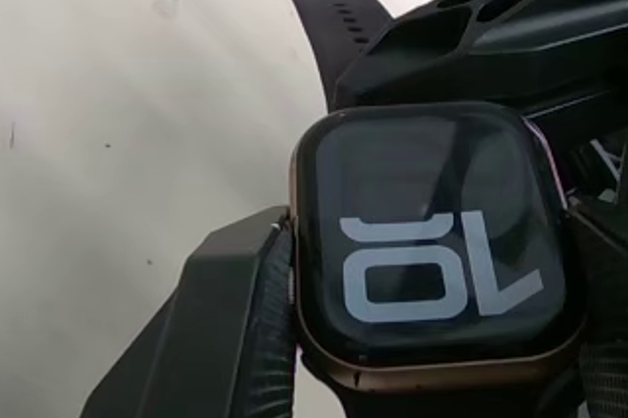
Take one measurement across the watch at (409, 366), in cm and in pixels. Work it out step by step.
Actual span ≈ 2.9 cm
Edges: (314, 372), (575, 357)
Apparent span = √((575 − 314)² + (372 − 357)²) = 261 px
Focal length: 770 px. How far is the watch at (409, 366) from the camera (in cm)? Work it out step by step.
Distance = focal length × actual span ÷ apparent span = 770 × 2.9 ÷ 261 = 8.6 cm
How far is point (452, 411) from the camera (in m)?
0.088
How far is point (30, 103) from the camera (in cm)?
19.0
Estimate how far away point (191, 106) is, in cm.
24.4
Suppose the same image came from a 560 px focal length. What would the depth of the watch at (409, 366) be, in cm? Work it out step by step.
Distance = focal length × actual span ÷ apparent span = 560 × 2.9 ÷ 261 = 6.2 cm
